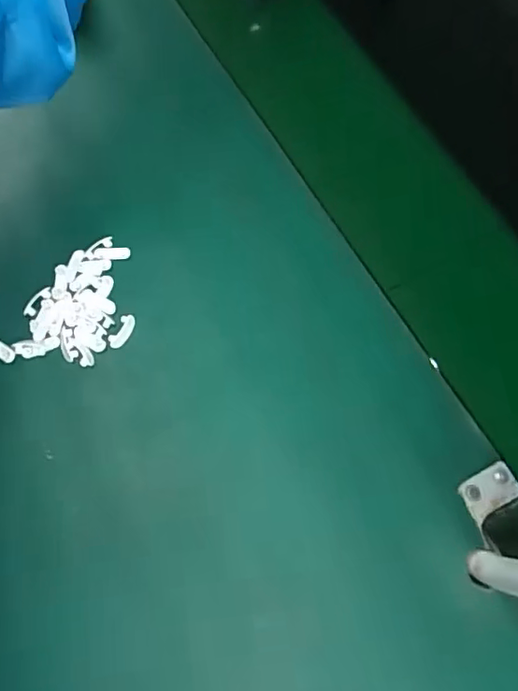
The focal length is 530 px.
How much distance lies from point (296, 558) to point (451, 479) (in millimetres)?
127

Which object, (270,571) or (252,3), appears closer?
(270,571)

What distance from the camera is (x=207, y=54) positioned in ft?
1.555

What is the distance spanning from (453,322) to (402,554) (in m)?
0.283

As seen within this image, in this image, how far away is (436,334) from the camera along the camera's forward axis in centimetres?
61.1

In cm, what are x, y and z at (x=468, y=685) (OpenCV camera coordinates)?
(12.9, 21.1, 37.0)

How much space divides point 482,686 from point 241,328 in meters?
0.275

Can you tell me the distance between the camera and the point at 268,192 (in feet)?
1.610

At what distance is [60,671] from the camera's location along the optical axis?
0.358m

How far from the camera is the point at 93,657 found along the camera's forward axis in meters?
0.366

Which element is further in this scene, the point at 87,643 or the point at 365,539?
the point at 365,539

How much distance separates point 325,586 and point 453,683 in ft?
0.299

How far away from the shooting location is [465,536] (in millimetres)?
403

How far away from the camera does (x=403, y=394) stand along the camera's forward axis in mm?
416

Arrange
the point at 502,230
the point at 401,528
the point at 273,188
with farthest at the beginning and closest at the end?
the point at 502,230, the point at 273,188, the point at 401,528

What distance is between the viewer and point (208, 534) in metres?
0.406

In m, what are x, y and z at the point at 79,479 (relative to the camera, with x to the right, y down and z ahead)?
(-0.134, 0.097, 0.390)

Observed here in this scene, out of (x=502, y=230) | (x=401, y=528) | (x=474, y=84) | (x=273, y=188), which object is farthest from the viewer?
(x=474, y=84)

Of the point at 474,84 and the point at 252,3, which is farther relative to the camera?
the point at 474,84

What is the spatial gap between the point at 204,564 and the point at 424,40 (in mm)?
954

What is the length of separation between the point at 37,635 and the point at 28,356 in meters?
0.188

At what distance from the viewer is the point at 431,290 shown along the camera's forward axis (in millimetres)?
597

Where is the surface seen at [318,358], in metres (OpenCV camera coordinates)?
(0.044, 0.008, 0.412)
